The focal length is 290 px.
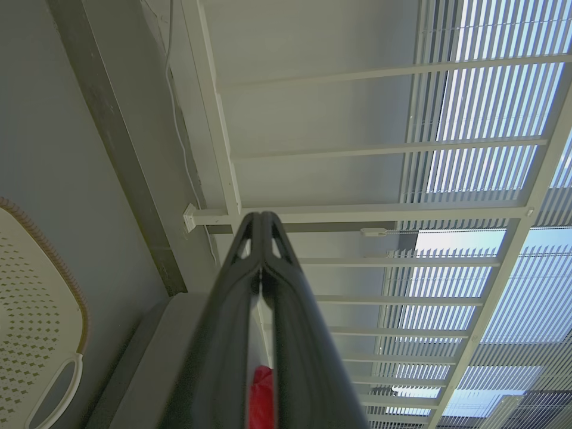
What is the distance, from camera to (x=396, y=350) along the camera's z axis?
1.362 m

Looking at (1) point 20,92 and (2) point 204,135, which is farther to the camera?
(2) point 204,135

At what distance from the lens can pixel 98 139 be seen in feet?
2.039

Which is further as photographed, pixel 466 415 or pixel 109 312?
pixel 466 415

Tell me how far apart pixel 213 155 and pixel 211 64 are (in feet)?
1.416

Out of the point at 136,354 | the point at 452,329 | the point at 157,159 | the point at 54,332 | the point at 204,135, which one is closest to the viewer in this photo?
the point at 54,332

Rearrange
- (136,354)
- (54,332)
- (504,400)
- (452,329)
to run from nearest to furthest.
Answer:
(54,332)
(136,354)
(452,329)
(504,400)

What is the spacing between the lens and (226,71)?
911 millimetres

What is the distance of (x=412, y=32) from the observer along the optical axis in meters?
0.836

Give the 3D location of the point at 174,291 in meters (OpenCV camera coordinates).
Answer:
(-0.371, 0.256, 0.935)

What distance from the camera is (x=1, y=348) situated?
382 millimetres

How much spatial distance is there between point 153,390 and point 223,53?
0.927m

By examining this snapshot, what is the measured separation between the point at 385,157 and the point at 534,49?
46.4cm

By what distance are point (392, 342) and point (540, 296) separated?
0.595 m

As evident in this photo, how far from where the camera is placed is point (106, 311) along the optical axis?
0.639 metres

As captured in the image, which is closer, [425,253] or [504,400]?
[425,253]

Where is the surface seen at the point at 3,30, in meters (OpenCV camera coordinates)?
(-0.464, -0.304, 0.394)

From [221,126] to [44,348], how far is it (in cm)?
59.9

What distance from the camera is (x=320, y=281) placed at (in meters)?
1.315

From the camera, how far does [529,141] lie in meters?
0.763

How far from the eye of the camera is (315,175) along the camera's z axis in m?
1.121

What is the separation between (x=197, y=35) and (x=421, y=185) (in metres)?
0.759

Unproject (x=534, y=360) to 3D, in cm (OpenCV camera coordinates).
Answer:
(115.4, 67.8, 144.8)
